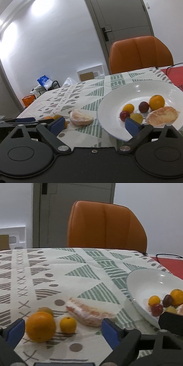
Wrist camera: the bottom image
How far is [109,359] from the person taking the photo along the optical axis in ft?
0.213

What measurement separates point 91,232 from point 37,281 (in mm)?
504

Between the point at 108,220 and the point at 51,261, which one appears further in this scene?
the point at 108,220

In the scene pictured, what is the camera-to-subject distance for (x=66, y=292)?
0.950 ft

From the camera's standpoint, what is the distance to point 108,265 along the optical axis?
418mm

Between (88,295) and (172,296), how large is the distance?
18.3 centimetres

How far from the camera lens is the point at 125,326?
0.784 feet

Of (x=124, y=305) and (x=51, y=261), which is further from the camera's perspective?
(x=51, y=261)

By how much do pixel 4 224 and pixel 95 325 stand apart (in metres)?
1.572

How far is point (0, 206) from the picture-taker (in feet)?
4.151

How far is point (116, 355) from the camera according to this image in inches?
2.71

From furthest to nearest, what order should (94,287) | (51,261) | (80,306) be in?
(51,261) → (94,287) → (80,306)

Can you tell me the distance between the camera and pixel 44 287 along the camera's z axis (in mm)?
288

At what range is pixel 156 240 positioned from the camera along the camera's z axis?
1152 millimetres

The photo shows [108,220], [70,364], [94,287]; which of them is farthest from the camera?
[108,220]

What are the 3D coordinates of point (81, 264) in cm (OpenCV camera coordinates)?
(-2.5, -2.5, 40.2)

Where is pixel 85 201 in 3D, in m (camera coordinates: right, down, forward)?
(-0.019, -0.371, 0.736)

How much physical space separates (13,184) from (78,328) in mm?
1571

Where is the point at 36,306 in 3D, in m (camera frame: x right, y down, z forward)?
(-0.090, 0.052, 0.241)

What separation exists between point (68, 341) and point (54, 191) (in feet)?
5.134

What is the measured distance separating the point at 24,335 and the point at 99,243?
0.664 metres

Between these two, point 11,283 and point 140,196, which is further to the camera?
point 140,196

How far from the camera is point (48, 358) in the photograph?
0.169m
